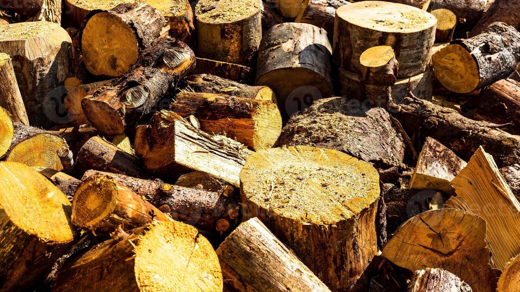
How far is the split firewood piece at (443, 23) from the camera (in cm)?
554.7
